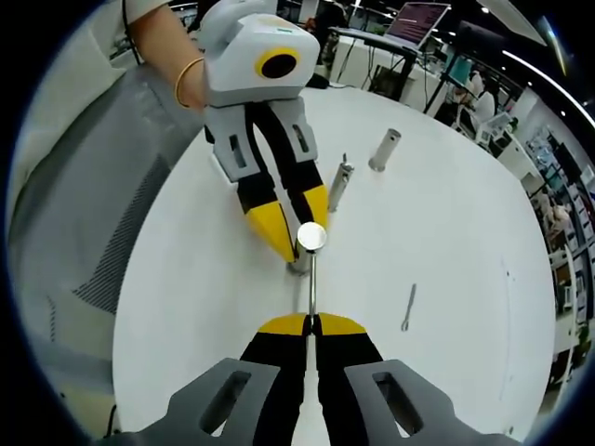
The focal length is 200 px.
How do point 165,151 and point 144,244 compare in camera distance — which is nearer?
point 144,244

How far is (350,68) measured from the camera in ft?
4.573

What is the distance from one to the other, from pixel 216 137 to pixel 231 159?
0.020 m

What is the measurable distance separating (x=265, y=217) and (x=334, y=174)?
0.147 m

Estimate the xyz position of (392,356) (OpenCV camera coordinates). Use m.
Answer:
(0.083, 0.125, 0.148)

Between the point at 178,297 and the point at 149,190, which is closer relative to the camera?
the point at 178,297

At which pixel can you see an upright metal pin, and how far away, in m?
(310, 238), 0.124 m

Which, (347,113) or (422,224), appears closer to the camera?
(422,224)

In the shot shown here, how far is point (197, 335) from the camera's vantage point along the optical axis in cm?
13.4

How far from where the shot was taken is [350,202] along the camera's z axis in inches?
8.90

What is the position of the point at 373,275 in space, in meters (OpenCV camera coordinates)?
(0.067, 0.048, 0.187)

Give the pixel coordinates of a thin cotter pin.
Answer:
(312,283)

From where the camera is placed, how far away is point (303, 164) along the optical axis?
5.68 inches

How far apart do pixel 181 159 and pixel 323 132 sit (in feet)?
0.712

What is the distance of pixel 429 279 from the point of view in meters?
0.193

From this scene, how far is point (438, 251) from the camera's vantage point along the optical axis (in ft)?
0.702

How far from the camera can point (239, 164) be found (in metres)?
0.122

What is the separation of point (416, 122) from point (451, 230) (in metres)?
0.321

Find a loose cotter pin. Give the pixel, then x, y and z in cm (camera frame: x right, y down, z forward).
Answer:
(409, 307), at (10.7, 8.3, 17.5)

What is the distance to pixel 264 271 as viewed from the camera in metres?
0.173
